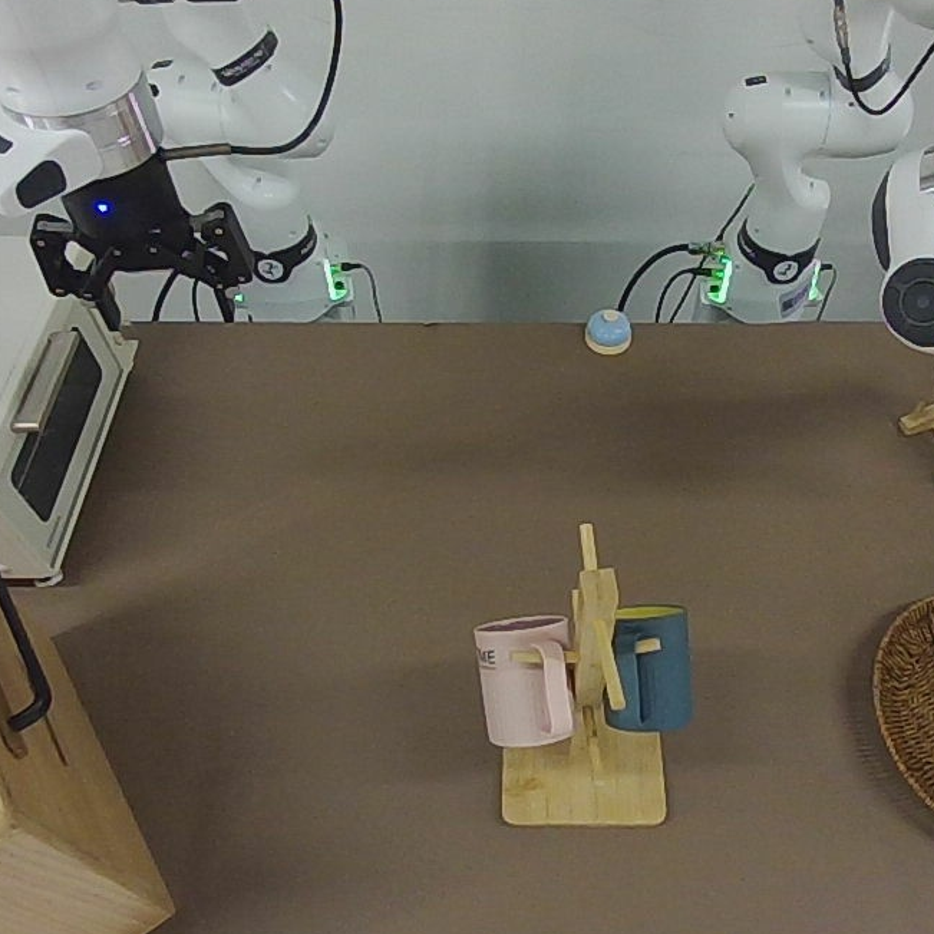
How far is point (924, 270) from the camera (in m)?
0.696
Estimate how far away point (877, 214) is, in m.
0.759
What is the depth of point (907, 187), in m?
0.730
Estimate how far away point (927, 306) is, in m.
0.703
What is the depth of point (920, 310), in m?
0.707
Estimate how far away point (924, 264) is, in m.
0.696
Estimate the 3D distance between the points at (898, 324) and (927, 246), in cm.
6.5
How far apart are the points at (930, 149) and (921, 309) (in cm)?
14.2
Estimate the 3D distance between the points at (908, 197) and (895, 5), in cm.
20.8
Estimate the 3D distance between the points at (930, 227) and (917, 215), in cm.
1.7
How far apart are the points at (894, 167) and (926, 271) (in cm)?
11.4
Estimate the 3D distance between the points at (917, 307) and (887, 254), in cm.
7.6
